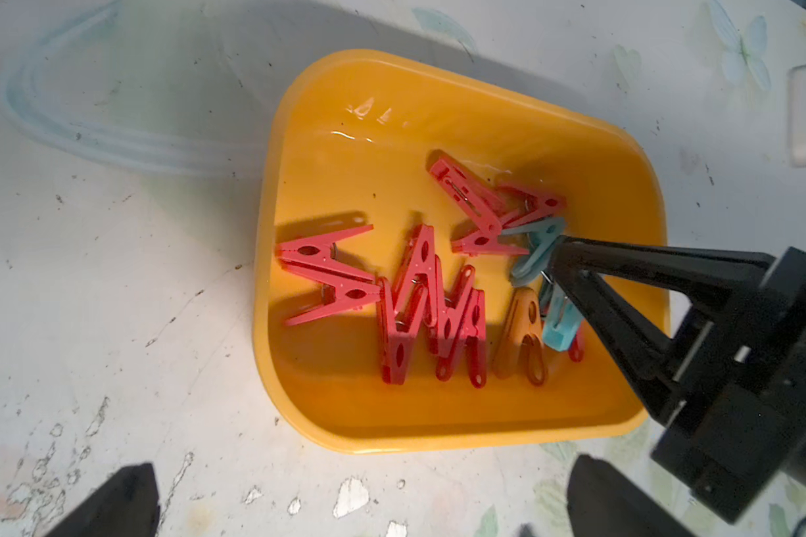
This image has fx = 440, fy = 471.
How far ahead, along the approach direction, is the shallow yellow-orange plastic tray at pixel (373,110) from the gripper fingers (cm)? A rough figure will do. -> 18 centimeters
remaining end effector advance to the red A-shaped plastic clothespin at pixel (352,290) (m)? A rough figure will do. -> 0.14 meters
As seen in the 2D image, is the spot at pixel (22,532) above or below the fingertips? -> below
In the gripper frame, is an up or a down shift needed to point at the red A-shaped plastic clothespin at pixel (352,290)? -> down
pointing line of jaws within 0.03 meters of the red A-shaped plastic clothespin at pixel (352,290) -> no
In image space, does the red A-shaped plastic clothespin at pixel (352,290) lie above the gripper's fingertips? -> yes
